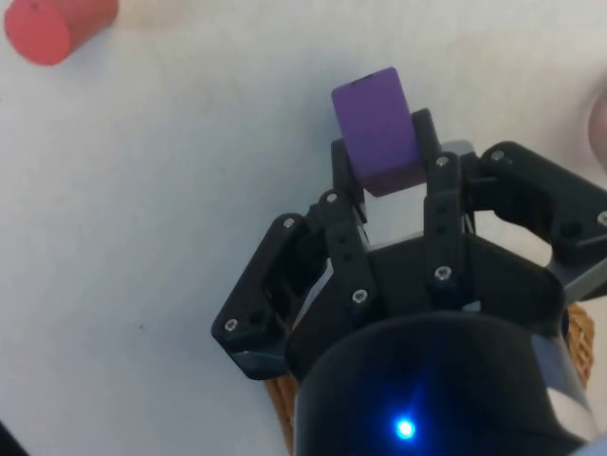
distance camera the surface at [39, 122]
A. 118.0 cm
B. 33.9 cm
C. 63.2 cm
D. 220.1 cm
B.
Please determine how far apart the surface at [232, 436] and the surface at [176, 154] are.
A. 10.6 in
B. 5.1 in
A.
